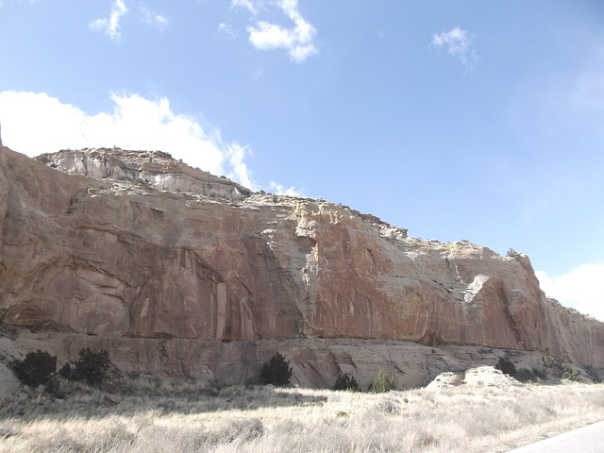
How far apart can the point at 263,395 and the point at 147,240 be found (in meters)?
12.4

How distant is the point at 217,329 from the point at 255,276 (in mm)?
4821

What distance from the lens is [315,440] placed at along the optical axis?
9.92 m

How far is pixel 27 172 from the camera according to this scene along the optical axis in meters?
25.0

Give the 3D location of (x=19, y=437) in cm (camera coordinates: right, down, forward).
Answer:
(-571, 426, 906)

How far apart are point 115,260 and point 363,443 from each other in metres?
21.1

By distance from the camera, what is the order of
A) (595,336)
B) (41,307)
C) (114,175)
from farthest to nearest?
1. (595,336)
2. (114,175)
3. (41,307)

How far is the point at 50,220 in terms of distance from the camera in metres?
24.5

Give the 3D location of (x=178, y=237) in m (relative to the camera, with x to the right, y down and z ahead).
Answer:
(-8.01, 0.71, 29.17)

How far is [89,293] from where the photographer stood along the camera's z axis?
2502cm

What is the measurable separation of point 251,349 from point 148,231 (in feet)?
33.1

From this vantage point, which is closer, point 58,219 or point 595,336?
point 58,219

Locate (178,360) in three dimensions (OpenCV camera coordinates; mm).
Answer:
(-7261, 7928, 26438)

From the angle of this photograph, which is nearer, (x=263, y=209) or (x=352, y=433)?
(x=352, y=433)

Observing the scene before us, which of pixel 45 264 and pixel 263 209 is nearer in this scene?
pixel 45 264

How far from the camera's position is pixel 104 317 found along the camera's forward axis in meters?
25.2

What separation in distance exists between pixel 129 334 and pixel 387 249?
2182cm

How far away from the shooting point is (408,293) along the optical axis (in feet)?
121

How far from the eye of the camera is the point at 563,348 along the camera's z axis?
53219 mm

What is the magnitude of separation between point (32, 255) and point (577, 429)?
2419cm

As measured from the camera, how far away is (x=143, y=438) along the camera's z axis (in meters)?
9.33

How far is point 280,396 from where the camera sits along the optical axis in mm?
21766

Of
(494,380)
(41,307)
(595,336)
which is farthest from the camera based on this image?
(595,336)
